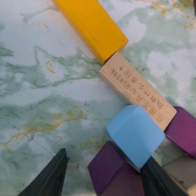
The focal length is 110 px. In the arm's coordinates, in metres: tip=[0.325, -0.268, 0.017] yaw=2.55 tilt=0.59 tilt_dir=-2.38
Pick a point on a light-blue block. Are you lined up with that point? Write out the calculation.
Light-blue block: at (134, 134)
Going straight down, the gripper lands at: (101, 153)
Error right in the image ≈ 0.022 m
Error up in the image ≈ 0.019 m
Image right, in the arm's axes = (cos(yaw), sin(yaw)) = (cos(2.55), sin(2.55)) = (-0.830, 0.558)
Image up, in the arm's axes = (-sin(yaw), cos(yaw)) = (-0.558, -0.830)
Move = error right × image right + error up × image up = 0.022 × (-0.830, 0.558) + 0.019 × (-0.558, -0.830) = (-0.029, -0.003) m
Goal = tip + move = (0.325, -0.268) + (-0.029, -0.003) = (0.296, -0.271) m
Length of the move = √((-0.029)² + (-0.003)²) = 0.029 m
Lined up (within 0.02 m)? 0.029 ≥ 0.02, so no
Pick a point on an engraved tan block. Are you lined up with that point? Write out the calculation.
Engraved tan block: at (137, 91)
Going straight down, the gripper lands at: (101, 153)
Error right in the image ≈ 0.031 m
Error up in the image ≈ 0.050 m
Image right, in the arm's axes = (cos(yaw), sin(yaw)) = (cos(2.55), sin(2.55)) = (-0.830, 0.558)
Image up, in the arm's axes = (-sin(yaw), cos(yaw)) = (-0.558, -0.830)
Move = error right × image right + error up × image up = 0.031 × (-0.830, 0.558) + 0.050 × (-0.558, -0.830) = (-0.054, -0.024) m
Goal = tip + move = (0.325, -0.268) + (-0.054, -0.024) = (0.271, -0.292) m
Length of the move = √((-0.054)² + (-0.024)²) = 0.059 m
Lined up (within 0.02 m)? 0.059 ≥ 0.02, so no
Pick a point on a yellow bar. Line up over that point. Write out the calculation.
Yellow bar: at (91, 25)
Going straight down, the gripper lands at: (101, 153)
Error right in the image ≈ -0.010 m
Error up in the image ≈ 0.104 m
Image right, in the arm's axes = (cos(yaw), sin(yaw)) = (cos(2.55), sin(2.55)) = (-0.830, 0.558)
Image up, in the arm's axes = (-sin(yaw), cos(yaw)) = (-0.558, -0.830)
Move = error right × image right + error up × image up = -0.010 × (-0.830, 0.558) + 0.104 × (-0.558, -0.830) = (-0.050, -0.092) m
Goal = tip + move = (0.325, -0.268) + (-0.050, -0.092) = (0.275, -0.360) m
Length of the move = √((-0.050)² + (-0.092)²) = 0.105 m
Lined up before the move (within 0.02 m)? 0.105 ≥ 0.02, so no
